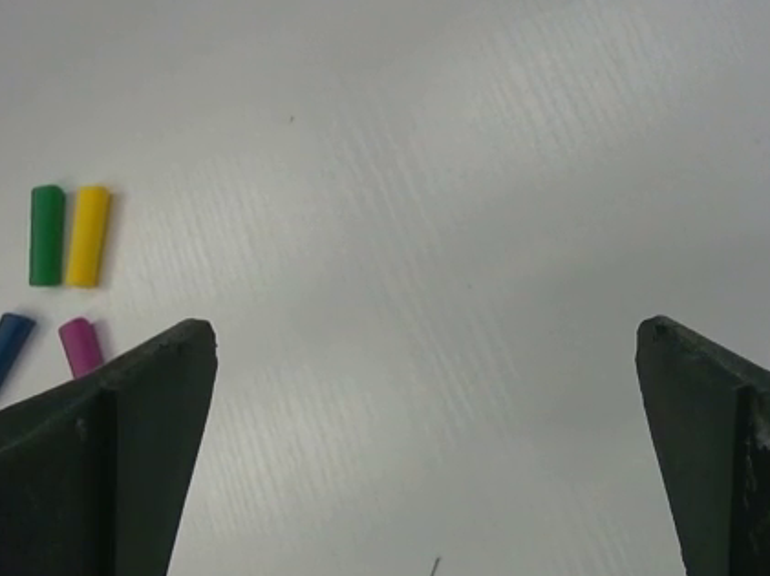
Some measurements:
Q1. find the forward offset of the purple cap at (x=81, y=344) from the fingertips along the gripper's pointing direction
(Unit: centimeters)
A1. 7.0 centimeters

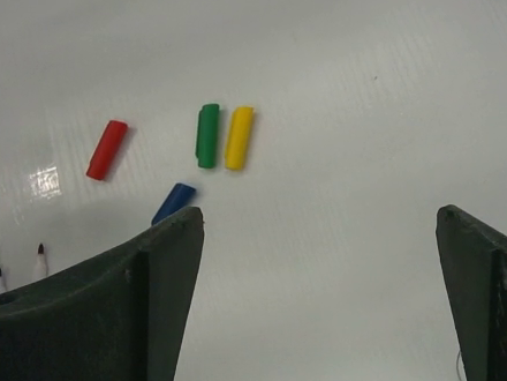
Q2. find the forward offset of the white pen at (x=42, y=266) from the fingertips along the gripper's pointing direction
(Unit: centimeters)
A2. 5.4 centimeters

